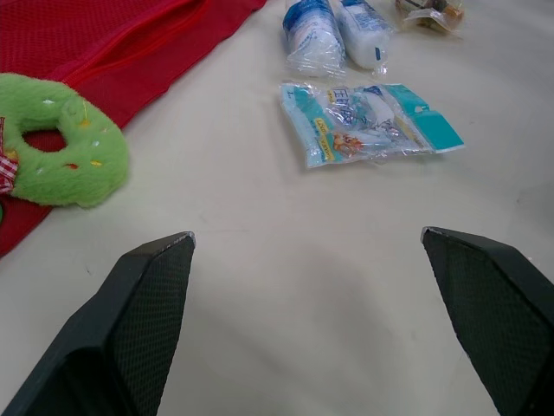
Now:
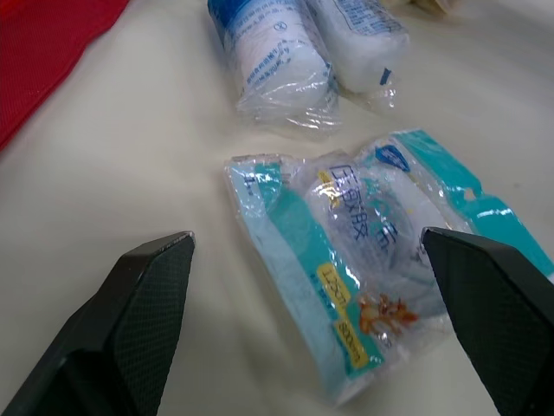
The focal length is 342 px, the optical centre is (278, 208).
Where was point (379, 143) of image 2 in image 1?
[370, 86]
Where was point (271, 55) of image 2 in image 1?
[308, 37]
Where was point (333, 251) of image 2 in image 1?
[325, 116]
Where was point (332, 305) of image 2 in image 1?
[318, 131]
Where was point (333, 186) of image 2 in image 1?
[333, 96]
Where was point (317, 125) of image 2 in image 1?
[331, 74]
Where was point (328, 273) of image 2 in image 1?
[319, 121]
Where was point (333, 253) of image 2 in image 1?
[324, 116]
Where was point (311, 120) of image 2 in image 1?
[327, 71]
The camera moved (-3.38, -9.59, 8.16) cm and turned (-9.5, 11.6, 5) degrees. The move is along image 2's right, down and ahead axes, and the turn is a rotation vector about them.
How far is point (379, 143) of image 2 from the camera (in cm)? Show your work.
In image 1: (370, 86)
Lens distortion: small
Corrected for the turn = (370, 86) rotated by (9.5, -11.6, -5) degrees = (289, 17)
Parallax in y = 17 - 143 = -126 px
Pixels from centre = 17 - 208 = -191 px
Depth = (focal length · move down - pixels from centre · move ahead) / parallax = (342 · (-9.59) - (-191) · 8.16) / (-126) = (-3279.78 - (-1558.56)) / (-126) = -1721.22 / (-126) = 13.7 cm
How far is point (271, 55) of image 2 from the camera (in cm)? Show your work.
In image 1: (308, 37)
Lens distortion: small
Corrected for the turn = (308, 37) rotated by (9.5, -11.6, -5) degrees = (218, -42)
Parallax in y = -42 - 55 = -97 px
Pixels from centre = -42 - 208 = -250 px
Depth = (focal length · move down - pixels from centre · move ahead) / parallax = (342 · (-9.59) - (-250) · 8.16) / (-97) = (-3279.78 - (-2040)) / (-97) = -1239.78 / (-97) = 12.8 cm
